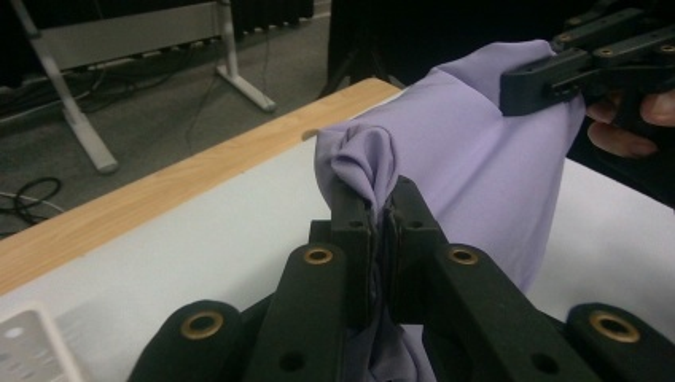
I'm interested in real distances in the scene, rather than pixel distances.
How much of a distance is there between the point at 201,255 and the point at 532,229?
31.9cm

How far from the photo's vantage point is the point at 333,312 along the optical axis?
0.06m

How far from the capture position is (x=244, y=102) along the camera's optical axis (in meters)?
1.74

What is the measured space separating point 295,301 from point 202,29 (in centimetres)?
188.2

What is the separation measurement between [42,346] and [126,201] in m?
0.22

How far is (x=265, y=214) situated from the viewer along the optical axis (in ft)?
1.38

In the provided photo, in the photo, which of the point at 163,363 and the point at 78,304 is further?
the point at 78,304

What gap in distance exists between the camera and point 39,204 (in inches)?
46.59

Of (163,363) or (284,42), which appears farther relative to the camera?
(284,42)

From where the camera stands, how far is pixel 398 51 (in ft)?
4.87

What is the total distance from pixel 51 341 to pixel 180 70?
6.498 ft

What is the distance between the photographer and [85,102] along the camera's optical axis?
1620 mm

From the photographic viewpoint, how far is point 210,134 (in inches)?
60.66

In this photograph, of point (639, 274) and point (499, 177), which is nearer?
point (499, 177)

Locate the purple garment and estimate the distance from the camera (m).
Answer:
(478,167), 0.155 m

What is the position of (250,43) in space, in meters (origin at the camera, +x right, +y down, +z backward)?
(-0.563, -0.960, -2.237)

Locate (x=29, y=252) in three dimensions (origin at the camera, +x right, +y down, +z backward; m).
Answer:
(-0.339, 0.067, -0.378)

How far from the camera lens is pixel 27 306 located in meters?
0.23
